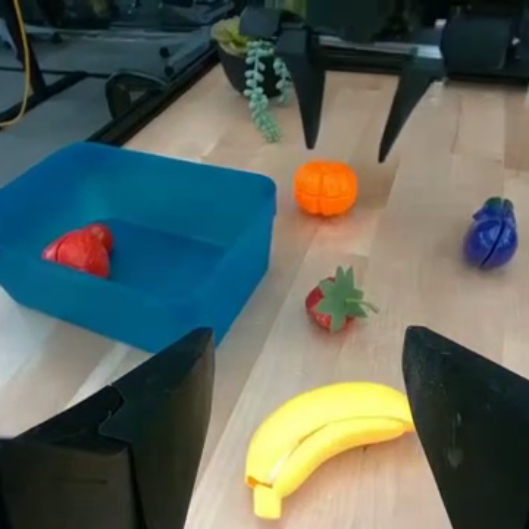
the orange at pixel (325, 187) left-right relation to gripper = right
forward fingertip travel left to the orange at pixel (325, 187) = 27.6 centimetres
